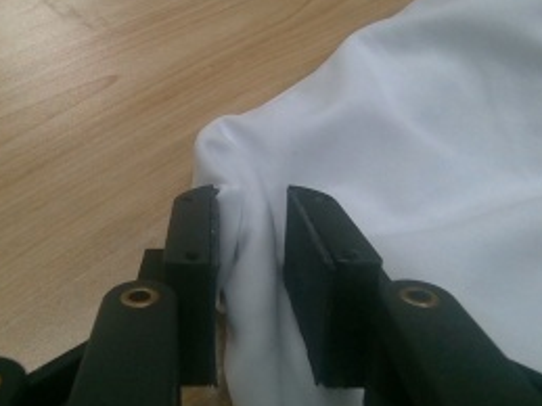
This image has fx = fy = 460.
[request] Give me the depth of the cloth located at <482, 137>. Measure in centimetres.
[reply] The depth is 14.2 centimetres.
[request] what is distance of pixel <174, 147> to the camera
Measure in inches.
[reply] Roughly 5.1 inches.
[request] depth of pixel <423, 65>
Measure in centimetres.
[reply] Somewhere near 15.8 centimetres.
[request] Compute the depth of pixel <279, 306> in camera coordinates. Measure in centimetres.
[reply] I'd say 9.2 centimetres.
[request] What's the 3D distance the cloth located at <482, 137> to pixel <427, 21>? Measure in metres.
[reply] Just about 0.052 metres.
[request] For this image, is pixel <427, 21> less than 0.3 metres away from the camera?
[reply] yes
